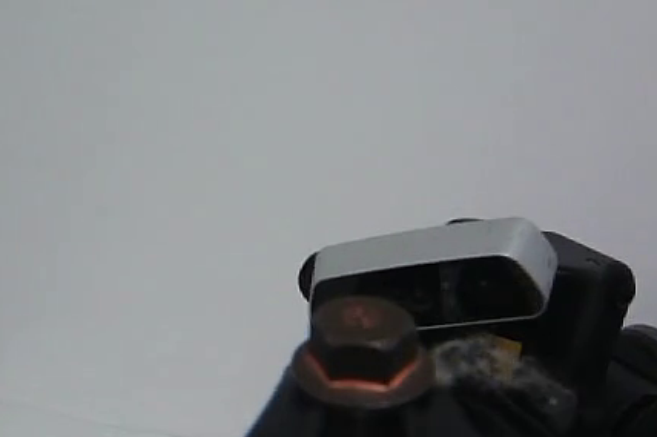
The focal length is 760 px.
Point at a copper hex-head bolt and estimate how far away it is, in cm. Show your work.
Pixel: (363, 358)
Edges: (298, 351), (424, 351)
Apparent span = 424 - 298 = 126 px
Physical span ≈ 1.7 cm
Depth = focal length · physical span / apparent span = 760 · 1.7 / 126 = 10.3 cm
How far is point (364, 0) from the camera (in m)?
0.543
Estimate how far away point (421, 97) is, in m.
0.562
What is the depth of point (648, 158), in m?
0.546
